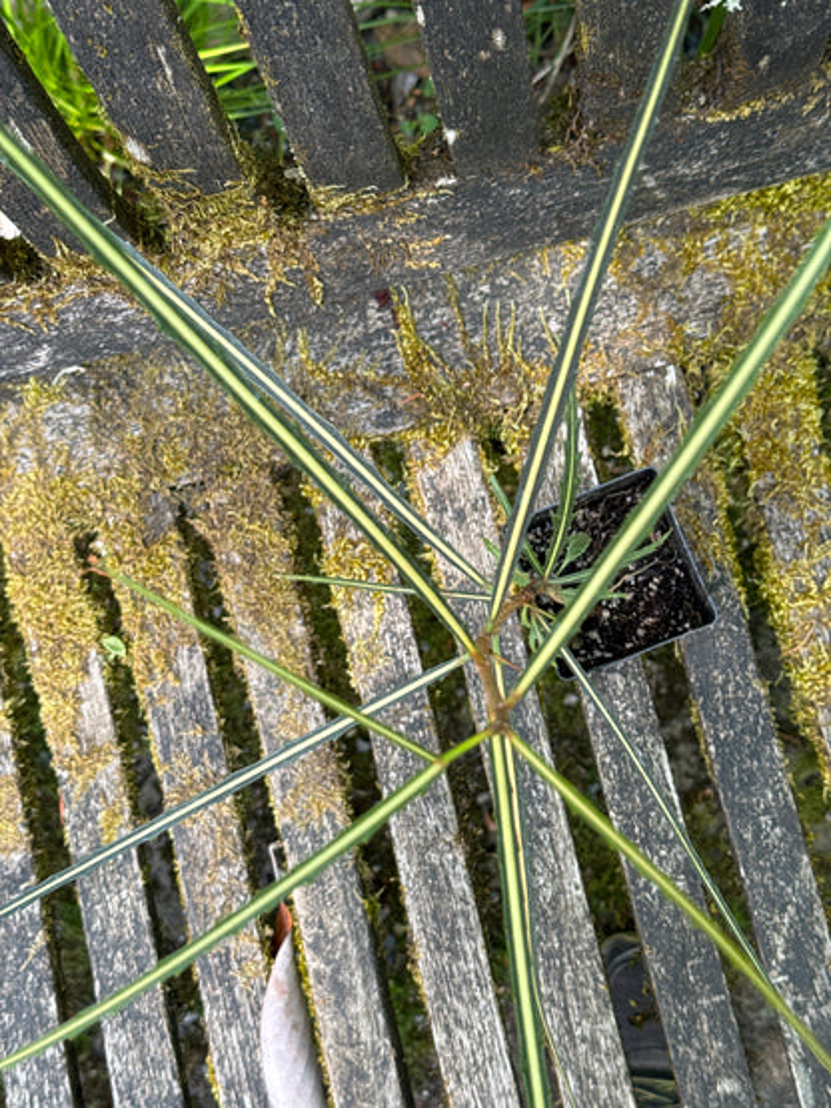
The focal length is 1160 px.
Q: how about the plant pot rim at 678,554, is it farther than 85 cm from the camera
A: no
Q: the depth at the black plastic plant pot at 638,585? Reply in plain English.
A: 59.8 cm from the camera.
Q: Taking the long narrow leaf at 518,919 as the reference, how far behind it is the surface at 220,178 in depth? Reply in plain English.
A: By about 19.3 cm.
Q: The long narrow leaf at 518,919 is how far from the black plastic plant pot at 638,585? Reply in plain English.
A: Estimated: 26.2 cm.
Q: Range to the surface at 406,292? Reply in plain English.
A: The camera is 64.2 cm from the surface at 406,292.
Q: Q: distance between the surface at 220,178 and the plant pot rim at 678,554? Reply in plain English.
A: Close to 29.4 cm.
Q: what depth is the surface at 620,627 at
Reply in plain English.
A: About 59.8 cm.
